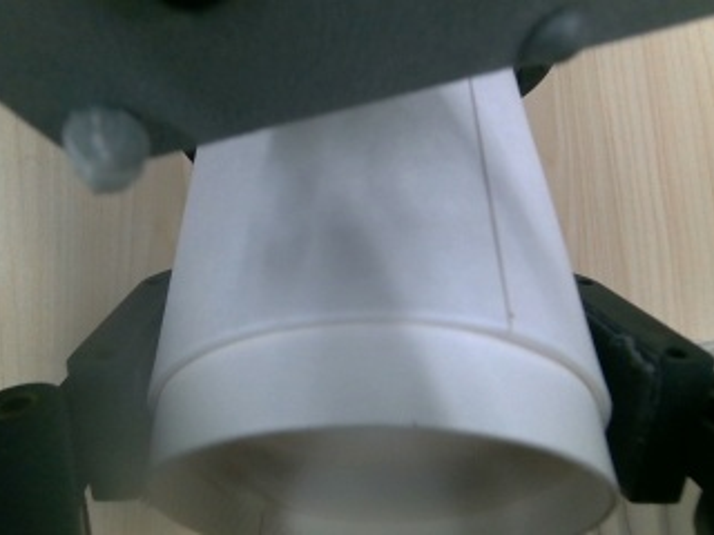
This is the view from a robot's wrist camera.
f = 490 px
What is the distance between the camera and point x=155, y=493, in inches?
2.8 in.
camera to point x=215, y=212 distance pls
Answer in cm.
6.9 cm.
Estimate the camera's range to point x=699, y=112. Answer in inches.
10.5 in.
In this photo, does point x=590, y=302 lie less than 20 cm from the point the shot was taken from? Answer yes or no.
Yes.
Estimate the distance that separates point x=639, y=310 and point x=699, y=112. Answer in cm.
24.2 cm.
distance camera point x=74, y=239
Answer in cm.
19.5 cm.
